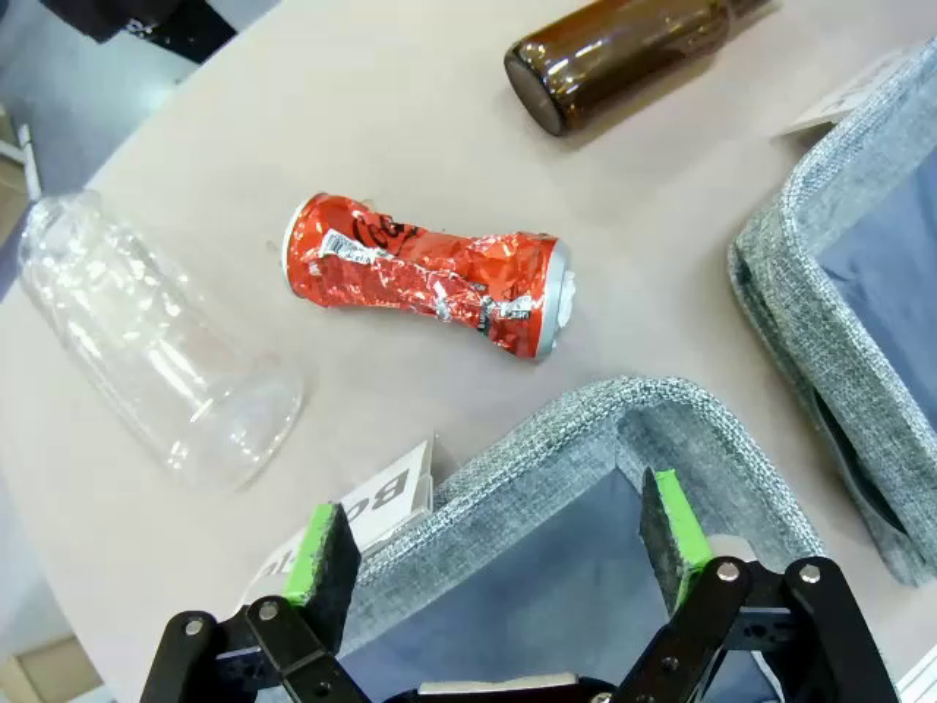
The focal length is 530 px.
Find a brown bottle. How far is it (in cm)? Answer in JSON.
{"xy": [606, 50], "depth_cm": 21.1}
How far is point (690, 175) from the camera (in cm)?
24.4
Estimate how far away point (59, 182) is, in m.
1.418
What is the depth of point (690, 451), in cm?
18.8
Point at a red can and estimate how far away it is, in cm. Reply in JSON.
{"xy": [505, 286], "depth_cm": 20.5}
